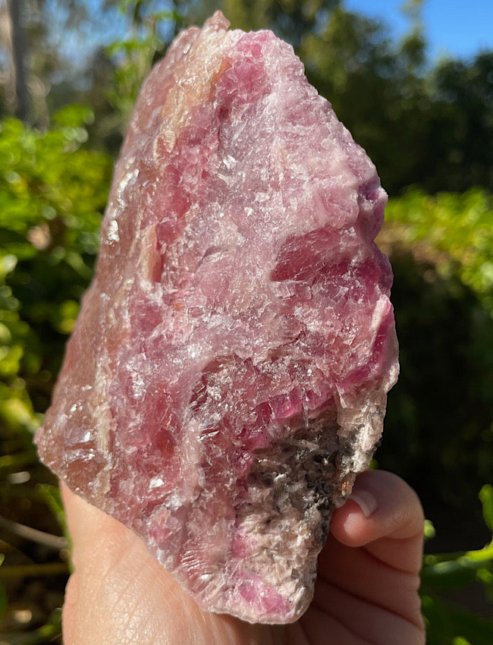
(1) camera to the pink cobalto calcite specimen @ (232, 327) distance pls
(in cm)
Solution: 15.6
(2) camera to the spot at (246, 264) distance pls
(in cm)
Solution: 15.5
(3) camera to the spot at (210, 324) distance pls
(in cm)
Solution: 15.8
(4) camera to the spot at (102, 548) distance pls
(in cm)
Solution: 17.8
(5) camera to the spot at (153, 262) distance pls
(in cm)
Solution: 16.5
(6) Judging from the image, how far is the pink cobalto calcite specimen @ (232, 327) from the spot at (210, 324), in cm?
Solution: 0.5
